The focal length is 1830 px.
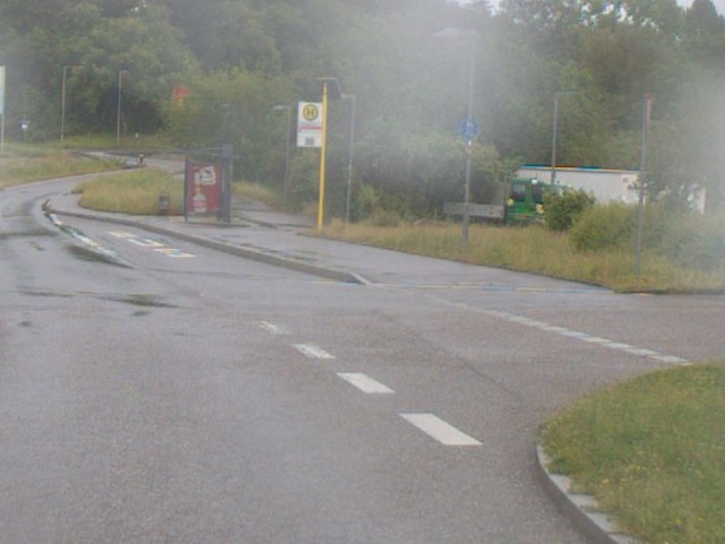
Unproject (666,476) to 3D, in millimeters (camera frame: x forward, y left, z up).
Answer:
(8838, -1442, -927)

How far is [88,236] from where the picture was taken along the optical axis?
50441 millimetres

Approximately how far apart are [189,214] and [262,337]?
147 feet

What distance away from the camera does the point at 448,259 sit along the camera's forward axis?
120ft

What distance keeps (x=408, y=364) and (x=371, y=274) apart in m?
14.8

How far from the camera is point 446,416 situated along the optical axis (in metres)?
12.7

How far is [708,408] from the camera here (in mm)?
11760

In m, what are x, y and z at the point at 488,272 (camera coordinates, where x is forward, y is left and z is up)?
(32.66, -2.22, 0.01)

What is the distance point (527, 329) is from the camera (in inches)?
812

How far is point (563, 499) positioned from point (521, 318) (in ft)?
42.7

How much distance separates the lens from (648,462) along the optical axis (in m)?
9.41

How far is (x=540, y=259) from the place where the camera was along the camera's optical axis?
1334 inches

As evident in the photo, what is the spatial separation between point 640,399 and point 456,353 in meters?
6.34

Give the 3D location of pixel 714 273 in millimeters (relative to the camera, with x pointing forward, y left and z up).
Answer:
(29437, -5576, -8)

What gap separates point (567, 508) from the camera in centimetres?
897

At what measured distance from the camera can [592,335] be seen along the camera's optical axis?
19830mm
